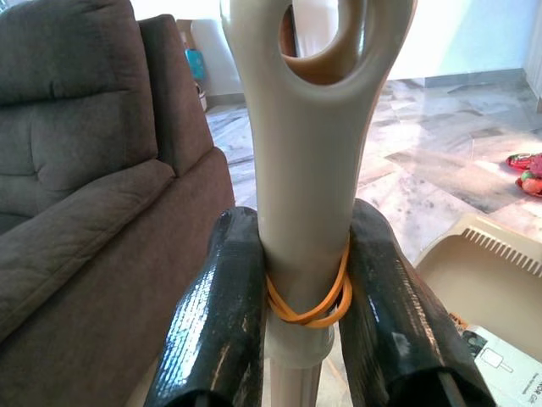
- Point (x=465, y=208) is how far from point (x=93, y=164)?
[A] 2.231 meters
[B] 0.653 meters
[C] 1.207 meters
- C
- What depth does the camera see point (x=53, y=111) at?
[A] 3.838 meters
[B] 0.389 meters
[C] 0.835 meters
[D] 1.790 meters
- C
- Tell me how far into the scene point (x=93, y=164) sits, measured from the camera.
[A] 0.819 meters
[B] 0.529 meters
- A
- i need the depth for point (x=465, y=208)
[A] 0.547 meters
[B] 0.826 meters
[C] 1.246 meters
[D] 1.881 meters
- C
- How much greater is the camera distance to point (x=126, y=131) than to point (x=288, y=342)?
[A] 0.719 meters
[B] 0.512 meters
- A
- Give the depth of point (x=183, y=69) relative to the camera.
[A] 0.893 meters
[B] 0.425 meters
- A
